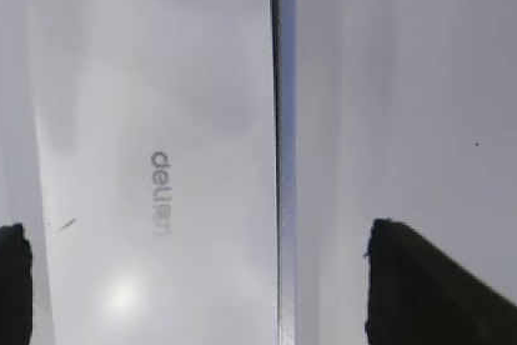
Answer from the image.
- how far should the hand go to the side and up or down to be in front of the eraser at (152, 169)
- Left by 1.1 cm, up by 0.1 cm.
- Tell me how much farther the gripper must advance to line up with the eraser at (152, 169).
a: 3.8 cm
b: 7.0 cm
- a
